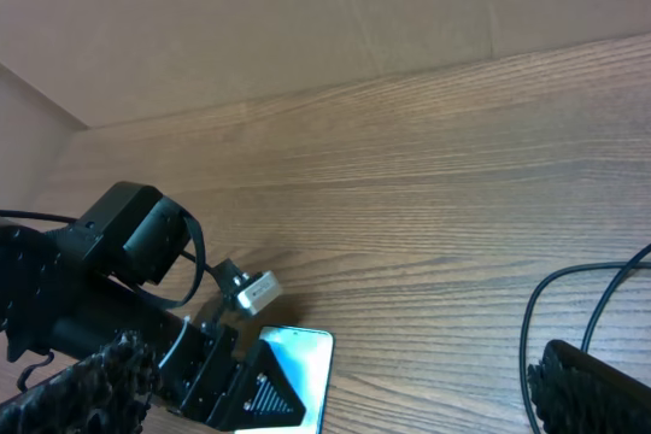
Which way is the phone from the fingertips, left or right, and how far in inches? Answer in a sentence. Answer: My estimate is 2.0 inches left.
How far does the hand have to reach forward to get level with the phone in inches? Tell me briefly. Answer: Something like 8.9 inches.
